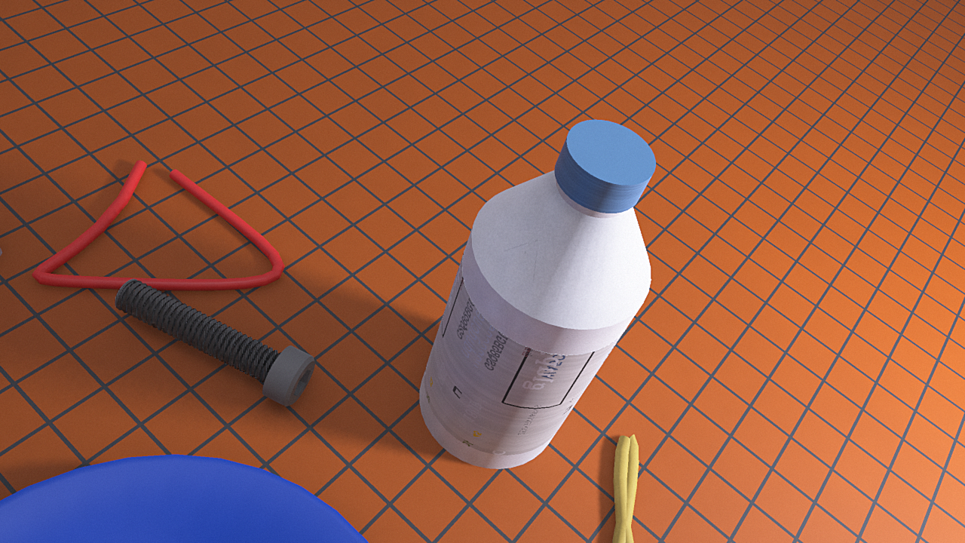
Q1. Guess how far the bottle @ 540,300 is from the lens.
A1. 25.3 cm

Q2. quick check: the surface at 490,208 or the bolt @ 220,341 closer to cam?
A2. the surface at 490,208

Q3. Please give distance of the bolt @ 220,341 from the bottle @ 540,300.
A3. 15.9 cm

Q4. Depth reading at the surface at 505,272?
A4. 25.6 cm

